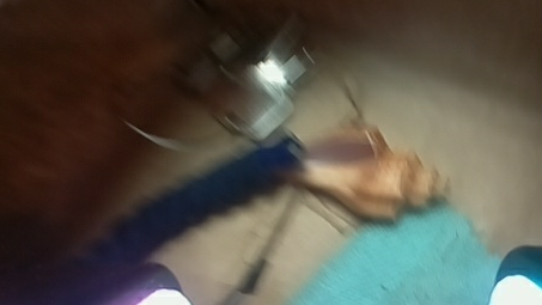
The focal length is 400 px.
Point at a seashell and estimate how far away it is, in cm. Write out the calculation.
Pixel: (351, 166)
Edges: (313, 143), (427, 203)
Apparent size = √((427 - 313)² + (203 - 143)²) = 129 px
Physical size ≈ 4.9 cm
Distance from the camera = focal length × physical size / apparent size = 400 × 4.9 / 129 = 15.2 cm
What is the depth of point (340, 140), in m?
0.155
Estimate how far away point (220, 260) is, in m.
0.158
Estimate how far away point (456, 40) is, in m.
0.157
